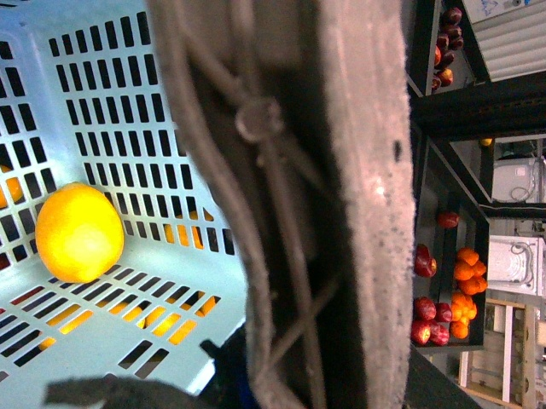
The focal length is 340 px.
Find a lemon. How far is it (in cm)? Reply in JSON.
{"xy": [78, 225], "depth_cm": 27.4}
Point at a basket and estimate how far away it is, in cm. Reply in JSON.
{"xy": [86, 118], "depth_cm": 28.4}
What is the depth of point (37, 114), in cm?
28.0
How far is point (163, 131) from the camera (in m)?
0.26
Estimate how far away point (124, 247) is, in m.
0.32
